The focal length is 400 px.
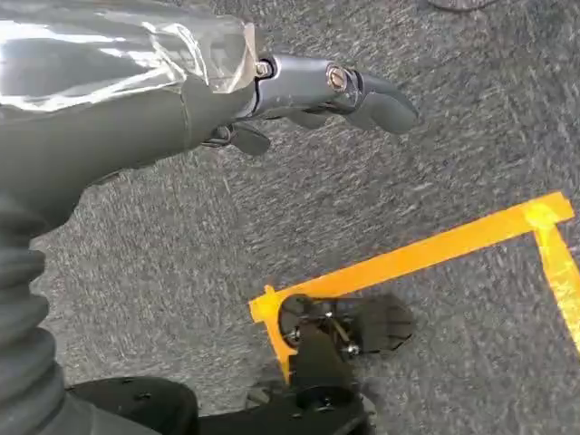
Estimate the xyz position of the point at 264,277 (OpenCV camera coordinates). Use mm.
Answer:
(-35, 85, 558)

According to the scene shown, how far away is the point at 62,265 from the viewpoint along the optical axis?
0.682 m

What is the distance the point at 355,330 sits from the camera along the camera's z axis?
0.490 meters

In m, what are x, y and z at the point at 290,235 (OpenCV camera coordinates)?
(0.002, 0.025, 0.546)

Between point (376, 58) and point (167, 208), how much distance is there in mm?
373

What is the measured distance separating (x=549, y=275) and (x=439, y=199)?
15.3cm

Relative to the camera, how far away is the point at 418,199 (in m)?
0.489

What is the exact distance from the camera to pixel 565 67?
0.434 metres

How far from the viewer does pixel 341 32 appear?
526 mm

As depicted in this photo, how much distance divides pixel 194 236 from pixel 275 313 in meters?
0.167

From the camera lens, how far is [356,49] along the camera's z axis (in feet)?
1.701

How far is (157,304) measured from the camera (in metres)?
0.618

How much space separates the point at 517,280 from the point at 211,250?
409 millimetres

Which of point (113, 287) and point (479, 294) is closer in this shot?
point (479, 294)

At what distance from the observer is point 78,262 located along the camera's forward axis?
2.202 ft

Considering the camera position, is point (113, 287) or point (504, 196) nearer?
point (504, 196)

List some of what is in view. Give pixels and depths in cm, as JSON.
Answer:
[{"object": "grey carpet", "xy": [478, 109], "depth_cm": 46.6}]

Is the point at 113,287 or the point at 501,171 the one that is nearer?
the point at 501,171
